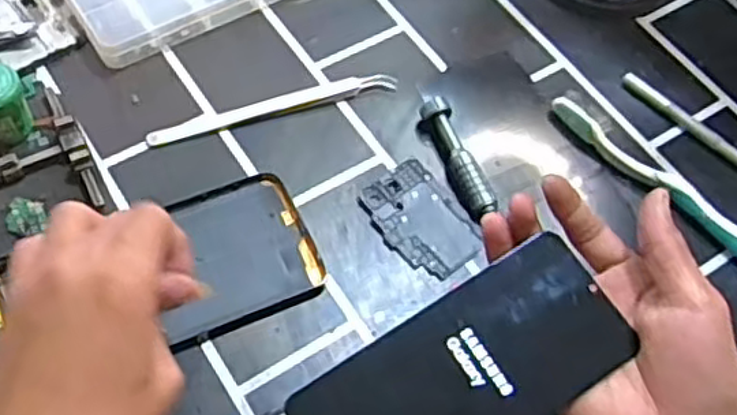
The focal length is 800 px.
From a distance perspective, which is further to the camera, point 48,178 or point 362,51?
point 362,51

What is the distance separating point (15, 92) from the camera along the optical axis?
1.327ft

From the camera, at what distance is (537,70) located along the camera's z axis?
50.6cm

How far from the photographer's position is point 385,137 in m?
0.467

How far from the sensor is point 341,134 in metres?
0.467

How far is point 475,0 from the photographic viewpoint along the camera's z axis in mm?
534

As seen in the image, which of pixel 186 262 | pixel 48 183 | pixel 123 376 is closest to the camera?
pixel 123 376

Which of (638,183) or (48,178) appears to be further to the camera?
(638,183)

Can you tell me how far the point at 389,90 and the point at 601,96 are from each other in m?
0.133

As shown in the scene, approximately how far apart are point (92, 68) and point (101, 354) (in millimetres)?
240

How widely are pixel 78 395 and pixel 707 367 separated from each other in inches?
10.24

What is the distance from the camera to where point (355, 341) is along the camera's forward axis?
1.321 ft

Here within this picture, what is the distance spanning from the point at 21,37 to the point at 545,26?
1.072 feet

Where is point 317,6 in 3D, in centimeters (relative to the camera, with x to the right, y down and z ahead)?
(-3.3, -13.0, 51.4)

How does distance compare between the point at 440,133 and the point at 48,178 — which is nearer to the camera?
the point at 48,178

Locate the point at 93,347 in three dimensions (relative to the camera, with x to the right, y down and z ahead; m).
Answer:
(-0.098, 0.050, 0.282)

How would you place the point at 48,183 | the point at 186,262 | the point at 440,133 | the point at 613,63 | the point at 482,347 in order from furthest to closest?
the point at 613,63 → the point at 440,133 → the point at 48,183 → the point at 482,347 → the point at 186,262

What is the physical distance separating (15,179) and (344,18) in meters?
0.225

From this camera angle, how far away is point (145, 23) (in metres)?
0.486

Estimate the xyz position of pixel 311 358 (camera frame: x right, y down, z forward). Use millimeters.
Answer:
(-28, 75, 396)

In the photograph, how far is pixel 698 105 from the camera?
508mm

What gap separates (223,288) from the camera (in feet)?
1.334

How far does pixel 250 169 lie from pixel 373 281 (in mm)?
94
